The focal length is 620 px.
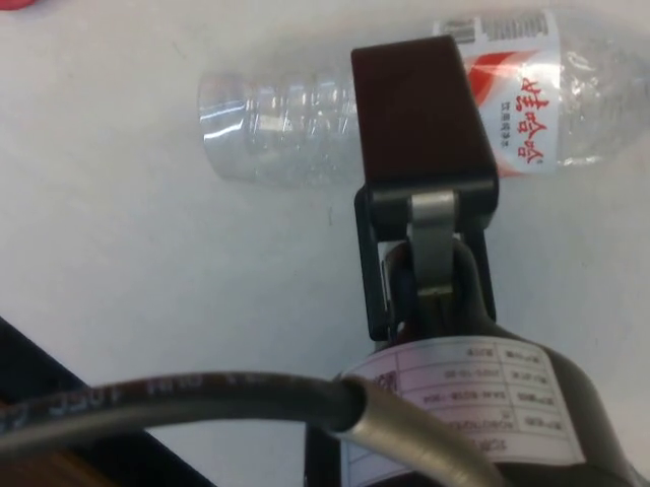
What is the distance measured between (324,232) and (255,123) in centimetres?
12.4

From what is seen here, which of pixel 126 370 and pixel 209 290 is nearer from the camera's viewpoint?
pixel 209 290

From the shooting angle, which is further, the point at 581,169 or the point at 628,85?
the point at 581,169

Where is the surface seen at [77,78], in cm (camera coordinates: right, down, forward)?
(-13.6, -9.6, 33.9)

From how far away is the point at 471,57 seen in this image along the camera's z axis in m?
0.243

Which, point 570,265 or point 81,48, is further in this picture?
point 570,265

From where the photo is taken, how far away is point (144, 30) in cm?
31.4

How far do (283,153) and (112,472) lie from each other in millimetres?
563

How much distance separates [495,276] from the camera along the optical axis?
38.1cm

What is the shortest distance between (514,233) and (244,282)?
0.181 meters

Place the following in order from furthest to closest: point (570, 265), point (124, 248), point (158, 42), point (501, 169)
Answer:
point (124, 248) → point (570, 265) → point (158, 42) → point (501, 169)

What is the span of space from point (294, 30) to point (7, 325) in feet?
1.193

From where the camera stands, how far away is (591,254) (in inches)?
14.06

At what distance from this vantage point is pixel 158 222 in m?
0.401

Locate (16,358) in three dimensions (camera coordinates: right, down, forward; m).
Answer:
(-0.268, 0.091, 0.540)

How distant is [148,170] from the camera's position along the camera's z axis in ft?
1.227

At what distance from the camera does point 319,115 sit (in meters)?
0.262

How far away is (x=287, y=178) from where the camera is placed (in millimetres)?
286

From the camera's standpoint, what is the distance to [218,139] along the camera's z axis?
276 mm

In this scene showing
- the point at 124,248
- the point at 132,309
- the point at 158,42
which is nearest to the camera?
the point at 158,42

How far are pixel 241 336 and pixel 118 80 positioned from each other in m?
0.208

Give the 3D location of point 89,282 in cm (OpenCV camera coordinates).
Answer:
(-17.3, 2.1, 45.3)

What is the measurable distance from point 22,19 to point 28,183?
11.2cm
